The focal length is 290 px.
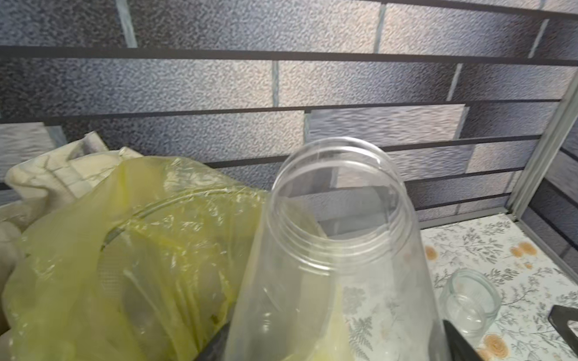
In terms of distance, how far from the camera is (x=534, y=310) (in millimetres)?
528

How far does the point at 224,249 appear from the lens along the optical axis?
0.400 metres

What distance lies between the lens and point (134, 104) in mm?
447

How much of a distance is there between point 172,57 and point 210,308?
32.4 centimetres

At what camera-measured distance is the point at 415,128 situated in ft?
1.901

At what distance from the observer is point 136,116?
457 mm

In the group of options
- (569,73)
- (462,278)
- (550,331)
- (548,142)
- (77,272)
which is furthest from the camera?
(548,142)

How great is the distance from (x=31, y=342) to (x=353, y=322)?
0.714ft

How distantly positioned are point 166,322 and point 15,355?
17.7 centimetres

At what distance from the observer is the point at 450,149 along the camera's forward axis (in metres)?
0.631

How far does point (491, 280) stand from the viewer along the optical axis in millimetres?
582

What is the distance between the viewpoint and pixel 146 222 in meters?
0.336

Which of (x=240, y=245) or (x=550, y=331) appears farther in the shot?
(x=550, y=331)

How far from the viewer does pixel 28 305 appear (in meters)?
0.216

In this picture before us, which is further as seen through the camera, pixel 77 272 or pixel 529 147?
pixel 529 147

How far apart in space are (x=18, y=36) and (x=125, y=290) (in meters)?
0.300

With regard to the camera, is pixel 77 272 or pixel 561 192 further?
pixel 561 192

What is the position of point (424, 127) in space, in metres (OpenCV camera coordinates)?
(0.288, -0.106, 0.580)

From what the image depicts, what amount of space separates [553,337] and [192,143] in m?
0.723

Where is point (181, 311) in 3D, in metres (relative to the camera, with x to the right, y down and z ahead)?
(-0.128, 0.150, 0.394)

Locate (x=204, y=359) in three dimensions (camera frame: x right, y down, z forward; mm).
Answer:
(-21, 43, 82)

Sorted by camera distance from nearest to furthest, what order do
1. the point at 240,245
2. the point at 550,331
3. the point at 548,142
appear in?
1. the point at 240,245
2. the point at 550,331
3. the point at 548,142

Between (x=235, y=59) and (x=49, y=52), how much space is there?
0.213 meters
